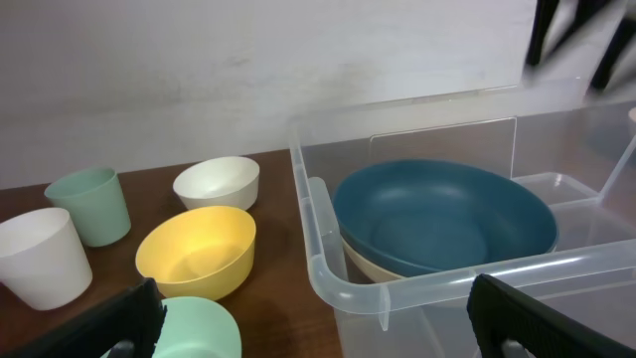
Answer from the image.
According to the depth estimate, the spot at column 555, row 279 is 16.3 centimeters from the camera.
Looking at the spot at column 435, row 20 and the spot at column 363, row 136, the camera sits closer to the spot at column 363, row 136.
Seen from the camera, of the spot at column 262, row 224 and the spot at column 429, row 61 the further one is the spot at column 429, row 61.
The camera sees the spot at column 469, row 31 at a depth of 58.6 centimeters.
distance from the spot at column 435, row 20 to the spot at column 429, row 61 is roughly 6.9 centimeters
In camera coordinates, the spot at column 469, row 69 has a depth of 61.9 centimeters.
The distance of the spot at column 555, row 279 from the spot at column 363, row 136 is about 25.6 centimeters.
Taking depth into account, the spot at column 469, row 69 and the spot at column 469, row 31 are 6.9 centimeters apart.
